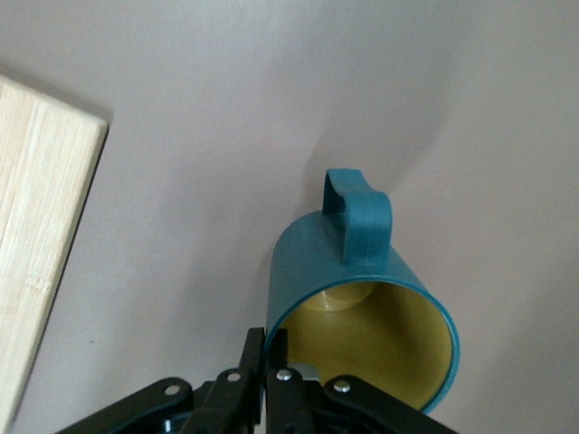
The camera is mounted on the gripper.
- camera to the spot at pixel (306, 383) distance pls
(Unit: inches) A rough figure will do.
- About 5 inches from the camera.
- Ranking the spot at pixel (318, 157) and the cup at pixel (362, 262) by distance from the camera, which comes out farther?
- It would be the spot at pixel (318, 157).
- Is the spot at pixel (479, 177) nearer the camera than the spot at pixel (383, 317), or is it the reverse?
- That's the spot at pixel (383, 317).
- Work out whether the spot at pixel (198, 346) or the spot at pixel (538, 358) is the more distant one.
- The spot at pixel (538, 358) is further.
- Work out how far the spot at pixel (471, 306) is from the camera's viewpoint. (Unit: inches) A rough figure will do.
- About 14 inches.
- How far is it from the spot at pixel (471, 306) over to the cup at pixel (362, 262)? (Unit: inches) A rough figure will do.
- The distance is about 11 inches.
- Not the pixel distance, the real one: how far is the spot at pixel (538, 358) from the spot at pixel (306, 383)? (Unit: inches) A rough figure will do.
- It's about 15 inches.
